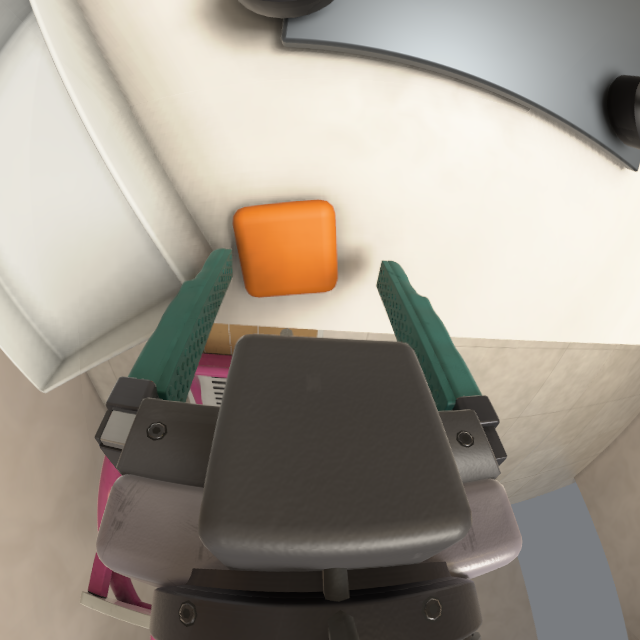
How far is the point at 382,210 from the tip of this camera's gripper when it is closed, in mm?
60

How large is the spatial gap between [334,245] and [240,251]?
2.17 inches

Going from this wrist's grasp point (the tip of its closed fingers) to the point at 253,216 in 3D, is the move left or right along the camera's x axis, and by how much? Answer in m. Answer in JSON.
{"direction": "left", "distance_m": 0.029}

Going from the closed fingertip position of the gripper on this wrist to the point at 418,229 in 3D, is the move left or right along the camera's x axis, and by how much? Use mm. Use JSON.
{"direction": "right", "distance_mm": 71}

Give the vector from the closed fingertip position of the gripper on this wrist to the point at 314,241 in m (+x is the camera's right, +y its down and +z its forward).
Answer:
(0.004, -0.015, 0.003)

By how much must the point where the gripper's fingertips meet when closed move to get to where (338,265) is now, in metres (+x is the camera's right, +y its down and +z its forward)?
(0.020, -0.007, 0.032)

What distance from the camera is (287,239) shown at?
168mm

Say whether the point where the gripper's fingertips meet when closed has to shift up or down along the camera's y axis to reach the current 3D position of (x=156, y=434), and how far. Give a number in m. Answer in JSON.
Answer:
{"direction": "down", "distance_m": 0.052}

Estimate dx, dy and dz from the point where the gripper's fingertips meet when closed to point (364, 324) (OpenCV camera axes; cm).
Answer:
(4.1, 3.2, 6.1)

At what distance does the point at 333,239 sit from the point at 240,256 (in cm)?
5.6

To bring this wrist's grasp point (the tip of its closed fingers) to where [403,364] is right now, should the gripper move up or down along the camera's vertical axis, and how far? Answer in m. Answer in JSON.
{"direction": "down", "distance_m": 0.036}

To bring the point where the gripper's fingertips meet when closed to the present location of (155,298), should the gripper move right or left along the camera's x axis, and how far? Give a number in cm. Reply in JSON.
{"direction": "left", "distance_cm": 11.2}

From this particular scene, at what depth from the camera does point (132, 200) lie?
118 mm

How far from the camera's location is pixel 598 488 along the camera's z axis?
8.117 ft

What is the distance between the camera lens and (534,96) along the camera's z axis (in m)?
0.115

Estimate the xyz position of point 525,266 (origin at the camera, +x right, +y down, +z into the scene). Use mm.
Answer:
(160, -42, 201)

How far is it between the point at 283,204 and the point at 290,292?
0.055 meters

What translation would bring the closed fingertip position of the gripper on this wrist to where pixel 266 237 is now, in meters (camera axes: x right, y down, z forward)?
(-0.022, -0.017, 0.000)

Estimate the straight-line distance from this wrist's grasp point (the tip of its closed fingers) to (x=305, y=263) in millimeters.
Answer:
12

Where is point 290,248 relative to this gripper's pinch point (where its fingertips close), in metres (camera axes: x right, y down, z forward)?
(-0.009, -0.012, 0.005)
